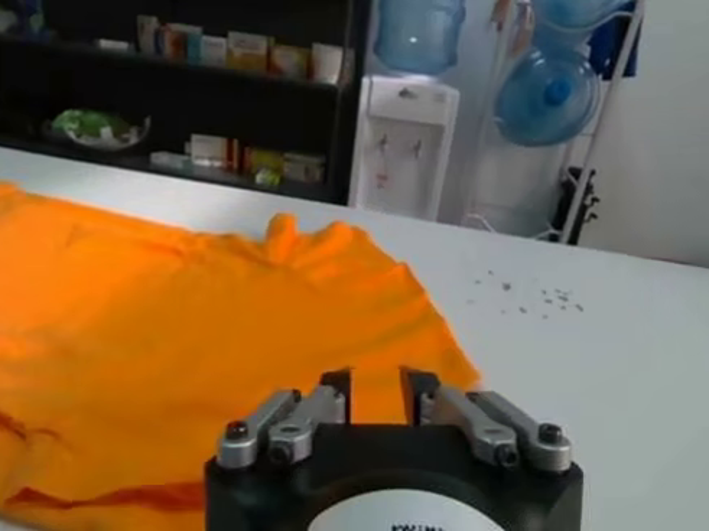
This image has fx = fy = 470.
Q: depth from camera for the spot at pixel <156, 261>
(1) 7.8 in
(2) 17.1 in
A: (2) 17.1 in
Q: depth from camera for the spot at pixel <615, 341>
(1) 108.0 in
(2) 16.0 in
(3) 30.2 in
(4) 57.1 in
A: (2) 16.0 in
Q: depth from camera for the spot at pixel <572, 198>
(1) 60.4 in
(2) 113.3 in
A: (1) 60.4 in
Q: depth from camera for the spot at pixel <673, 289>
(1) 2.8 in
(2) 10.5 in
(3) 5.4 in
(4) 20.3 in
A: (4) 20.3 in
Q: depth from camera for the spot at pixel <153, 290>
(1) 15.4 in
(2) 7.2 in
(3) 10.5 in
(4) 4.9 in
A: (1) 15.4 in
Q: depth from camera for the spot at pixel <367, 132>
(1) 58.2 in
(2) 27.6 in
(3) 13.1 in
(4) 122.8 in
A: (1) 58.2 in
